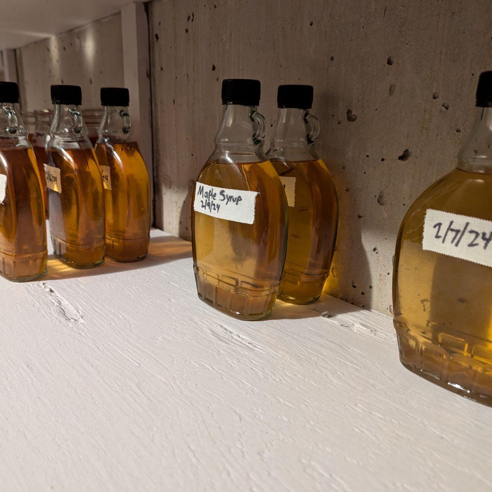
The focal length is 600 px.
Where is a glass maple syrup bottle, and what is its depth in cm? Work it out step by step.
Location: (238, 213)
Edge pixels: (238, 317), (240, 80)
Apparent size = √((240 − 238)² + (317 − 80)²) = 237 px
True size ≈ 18.0 cm
Depth = focal length × true size / apparent size = 600 × 18.0 / 237 = 45.6 cm
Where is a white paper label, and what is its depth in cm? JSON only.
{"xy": [470, 238], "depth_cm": 36.5}
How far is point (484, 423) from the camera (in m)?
0.36
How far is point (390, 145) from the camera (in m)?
0.45
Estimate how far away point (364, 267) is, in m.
0.49
